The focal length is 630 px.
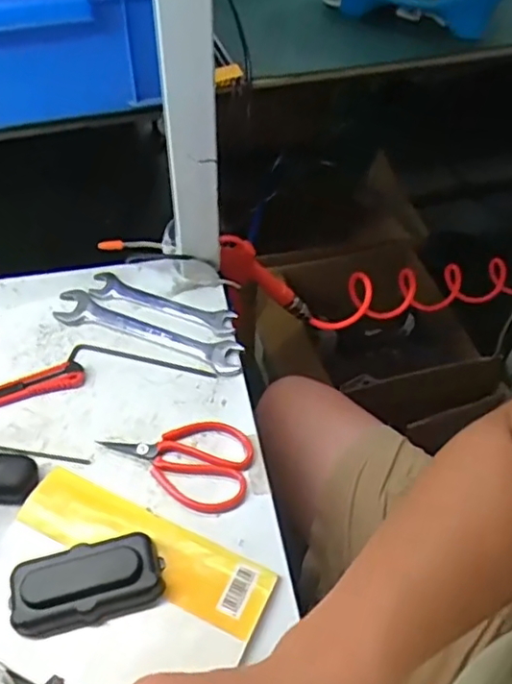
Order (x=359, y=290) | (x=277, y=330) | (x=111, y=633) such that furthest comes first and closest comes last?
(x=277, y=330)
(x=359, y=290)
(x=111, y=633)

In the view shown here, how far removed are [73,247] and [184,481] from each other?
0.84 m

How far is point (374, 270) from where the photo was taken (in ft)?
3.63

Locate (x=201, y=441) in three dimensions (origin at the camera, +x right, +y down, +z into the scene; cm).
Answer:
(-4.7, 8.6, 54.0)

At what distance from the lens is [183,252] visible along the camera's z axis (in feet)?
2.07

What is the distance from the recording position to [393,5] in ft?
2.44

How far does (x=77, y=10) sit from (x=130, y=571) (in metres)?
0.44

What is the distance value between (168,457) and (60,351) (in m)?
0.16

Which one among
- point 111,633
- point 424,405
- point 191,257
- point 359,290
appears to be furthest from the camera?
point 424,405

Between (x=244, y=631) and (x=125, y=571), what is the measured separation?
95mm

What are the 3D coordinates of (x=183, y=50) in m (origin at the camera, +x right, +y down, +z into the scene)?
(-0.053, -0.214, 0.467)

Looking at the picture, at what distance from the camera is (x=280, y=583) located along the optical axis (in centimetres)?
47.2

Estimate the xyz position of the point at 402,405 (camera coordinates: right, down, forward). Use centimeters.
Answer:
(24.0, 10.5, 103.6)

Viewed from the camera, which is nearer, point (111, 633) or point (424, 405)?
point (111, 633)

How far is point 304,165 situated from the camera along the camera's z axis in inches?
49.58

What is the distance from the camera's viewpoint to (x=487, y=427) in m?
0.40

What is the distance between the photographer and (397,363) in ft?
4.16

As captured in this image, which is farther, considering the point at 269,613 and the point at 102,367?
the point at 102,367

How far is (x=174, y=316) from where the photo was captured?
0.63m

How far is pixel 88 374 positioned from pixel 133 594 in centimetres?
21.6

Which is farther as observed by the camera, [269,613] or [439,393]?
[439,393]

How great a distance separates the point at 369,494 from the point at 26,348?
0.36 m

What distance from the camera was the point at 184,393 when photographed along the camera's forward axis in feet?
1.87
